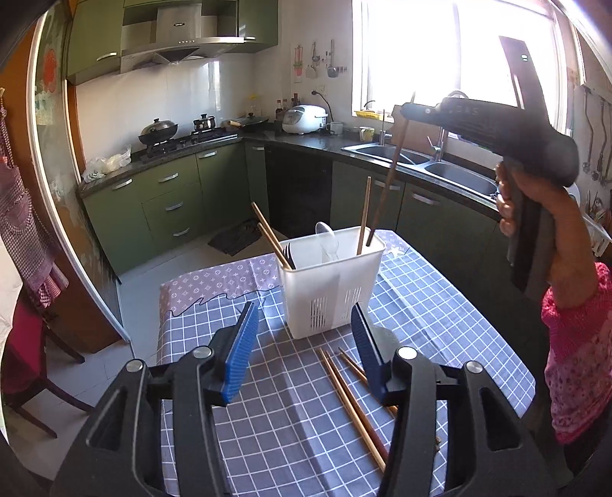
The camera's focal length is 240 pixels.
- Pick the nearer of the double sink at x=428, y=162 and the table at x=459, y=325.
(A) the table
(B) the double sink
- (A) the table
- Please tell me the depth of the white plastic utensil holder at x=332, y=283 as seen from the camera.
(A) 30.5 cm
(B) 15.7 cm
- (A) 30.5 cm
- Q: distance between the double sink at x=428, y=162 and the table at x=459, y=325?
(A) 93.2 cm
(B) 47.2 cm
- (A) 93.2 cm
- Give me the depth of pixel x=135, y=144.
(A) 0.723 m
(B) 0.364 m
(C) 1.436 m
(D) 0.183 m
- (C) 1.436 m
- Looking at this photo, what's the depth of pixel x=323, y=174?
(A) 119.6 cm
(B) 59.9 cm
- (A) 119.6 cm
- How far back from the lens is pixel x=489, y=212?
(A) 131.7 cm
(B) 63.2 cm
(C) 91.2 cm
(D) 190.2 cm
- (B) 63.2 cm
